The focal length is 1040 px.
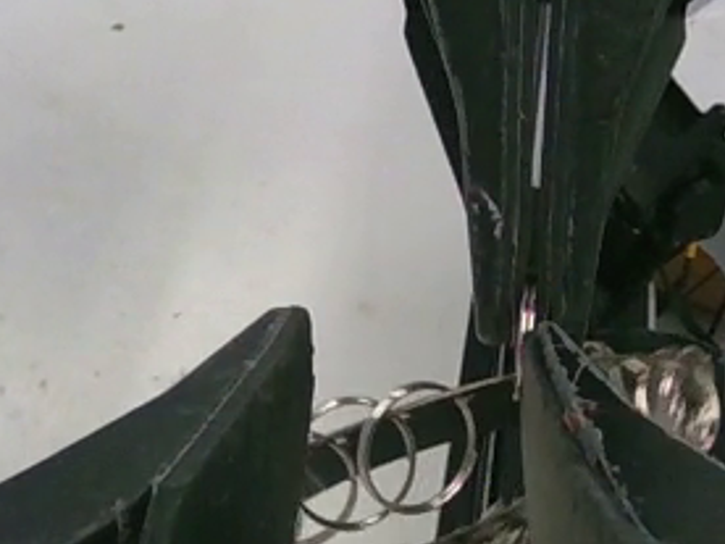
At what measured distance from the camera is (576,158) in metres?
0.163

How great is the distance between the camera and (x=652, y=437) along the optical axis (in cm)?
9.7

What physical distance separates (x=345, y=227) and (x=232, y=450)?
1.590 feet

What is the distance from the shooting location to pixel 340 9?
0.694 m

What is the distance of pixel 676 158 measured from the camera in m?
0.500

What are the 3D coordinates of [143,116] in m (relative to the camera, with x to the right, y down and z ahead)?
(-0.122, -0.087, 0.588)

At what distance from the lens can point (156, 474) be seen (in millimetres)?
89

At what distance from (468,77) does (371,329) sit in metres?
0.390

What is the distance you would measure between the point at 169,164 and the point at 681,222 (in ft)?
0.908

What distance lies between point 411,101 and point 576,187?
19.89 inches

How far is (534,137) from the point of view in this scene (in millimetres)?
164

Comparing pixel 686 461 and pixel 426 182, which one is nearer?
pixel 686 461

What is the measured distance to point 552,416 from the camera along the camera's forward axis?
0.105m

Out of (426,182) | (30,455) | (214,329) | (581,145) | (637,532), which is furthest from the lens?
(426,182)

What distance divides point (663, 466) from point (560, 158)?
0.268 feet

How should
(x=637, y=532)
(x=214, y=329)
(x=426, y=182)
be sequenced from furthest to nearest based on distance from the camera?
(x=426, y=182) → (x=214, y=329) → (x=637, y=532)

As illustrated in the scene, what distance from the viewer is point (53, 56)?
596mm

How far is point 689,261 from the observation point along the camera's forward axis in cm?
63.3

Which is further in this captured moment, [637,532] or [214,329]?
[214,329]

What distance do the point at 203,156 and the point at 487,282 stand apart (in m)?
0.429

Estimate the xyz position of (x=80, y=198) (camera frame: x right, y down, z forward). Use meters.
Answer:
(-0.144, -0.038, 0.542)

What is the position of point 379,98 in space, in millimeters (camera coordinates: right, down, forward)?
(12, -110, 654)

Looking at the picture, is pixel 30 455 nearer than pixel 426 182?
Yes
